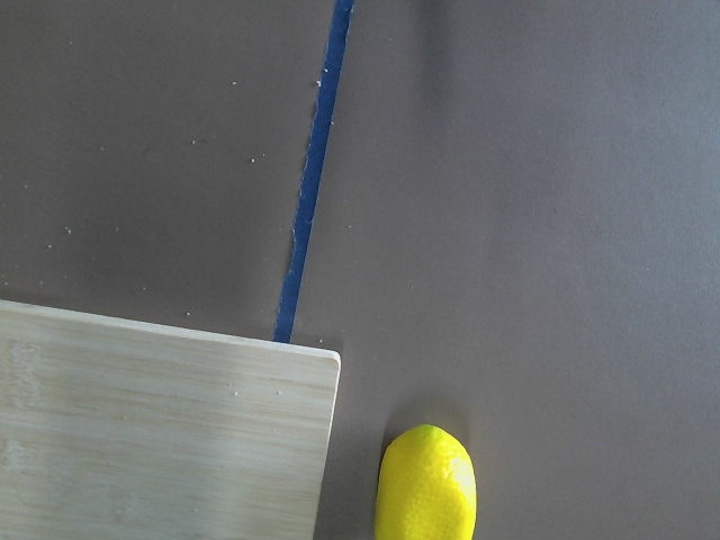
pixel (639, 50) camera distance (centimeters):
29
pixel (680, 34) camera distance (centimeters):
29
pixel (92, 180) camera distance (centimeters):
29
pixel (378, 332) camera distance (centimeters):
31
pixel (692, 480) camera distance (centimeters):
32
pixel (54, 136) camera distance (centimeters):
29
